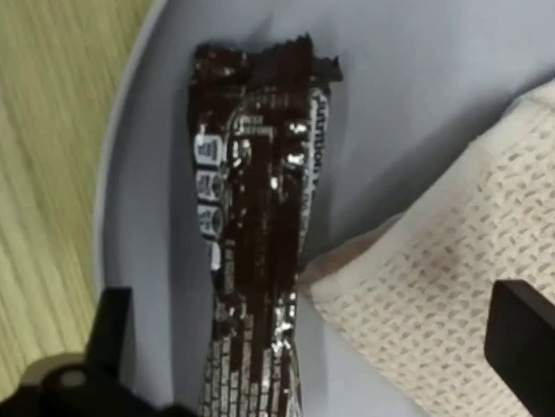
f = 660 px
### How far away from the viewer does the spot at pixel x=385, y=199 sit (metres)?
It's roughly 0.194 metres from the lens.

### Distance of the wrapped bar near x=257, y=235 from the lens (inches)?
The camera is 6.3 inches from the wrapped bar near x=257, y=235.

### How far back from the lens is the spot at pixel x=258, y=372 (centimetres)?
Looks like 17.0 centimetres.

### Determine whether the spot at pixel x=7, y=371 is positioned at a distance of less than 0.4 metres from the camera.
Yes

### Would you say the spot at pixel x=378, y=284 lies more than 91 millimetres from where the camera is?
Yes

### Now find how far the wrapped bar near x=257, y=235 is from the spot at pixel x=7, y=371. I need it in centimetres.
It's about 9.4 centimetres.

